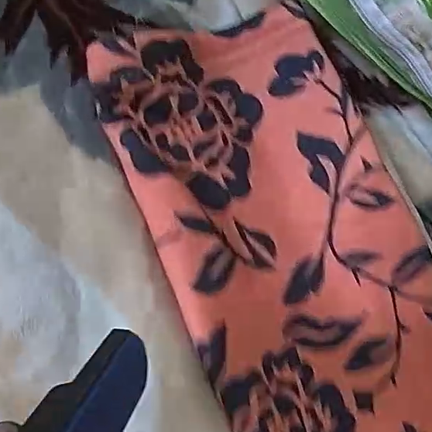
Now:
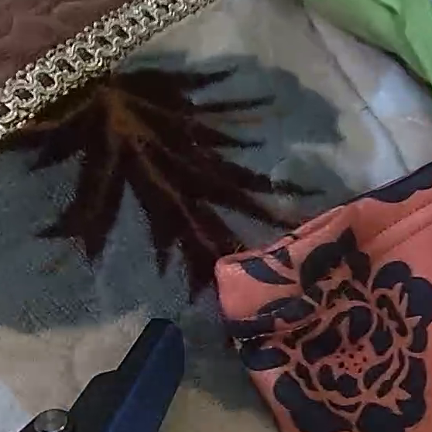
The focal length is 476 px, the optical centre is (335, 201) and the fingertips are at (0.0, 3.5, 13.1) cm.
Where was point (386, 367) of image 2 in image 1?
[212, 144]
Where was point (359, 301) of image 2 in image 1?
[188, 89]
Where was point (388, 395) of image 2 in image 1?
[215, 169]
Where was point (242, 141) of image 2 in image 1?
out of view
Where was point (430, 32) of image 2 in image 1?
out of view
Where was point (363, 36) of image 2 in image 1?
out of view
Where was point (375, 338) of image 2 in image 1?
[201, 117]
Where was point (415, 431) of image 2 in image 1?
[240, 204]
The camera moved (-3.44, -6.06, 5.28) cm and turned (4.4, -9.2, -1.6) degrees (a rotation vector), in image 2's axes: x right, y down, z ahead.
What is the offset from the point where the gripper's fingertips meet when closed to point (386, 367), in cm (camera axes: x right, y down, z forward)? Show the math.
Match in image 1: (212, 144)
Lens distortion: small
With the camera's turn undone = (212, 144) rotated by (-4.4, 9.2, 1.6) degrees = (293, 180)
Shift in y = 180 - 367 = -187 px
Pixels from centre = 180 - 201 = -21 px
Depth = (focal length · move down - pixels from centre · move ahead) / shift = (476 · (-6.06) - (-21) · 5.28) / (-187) = (-2884.56 - (-110.88)) / (-187) = -2773.68 / (-187) = 14.8 cm
Right of the camera ≈ 1.7 cm
Down from the camera ≈ 5.4 cm
From the fingertips = (right, down, depth) - fingertips = (1.7, 5.4, 14.8) - (0.0, 3.5, 13.1) = (1.7, 1.9, 1.7) cm
If I closed now, would that point be between the fingertips? no
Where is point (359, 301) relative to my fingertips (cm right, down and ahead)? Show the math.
Match in image 1: (188, 89)
Lens distortion: significant, but it mostly cancels in the depth
With the camera's turn undone = (188, 89) rotated by (-4.4, 9.2, 1.6) degrees = (272, 127)
Shift in y = 127 - 301 = -174 px
Pixels from centre = 127 - 201 = -74 px
Depth = (focal length · move down - pixels from centre · move ahead) / shift = (476 · (-6.06) - (-74) · 5.28) / (-174) = (-2884.56 - (-390.72)) / (-174) = -2493.84 / (-174) = 14.3 cm
Right of the camera = (x - centre x) · depth / focal length = (359 - 335) · 14.3 / 476 = 0.7 cm
Down from the camera = (y - centre y) · depth / focal length = (301 - 201) · 14.3 / 476 = 3.0 cm
From the fingertips = (right, down, depth) - fingertips = (0.7, 3.0, 14.3) - (0.0, 3.5, 13.1) = (0.7, -0.5, 1.2) cm
If I closed now, would that point be between the fingertips? maybe
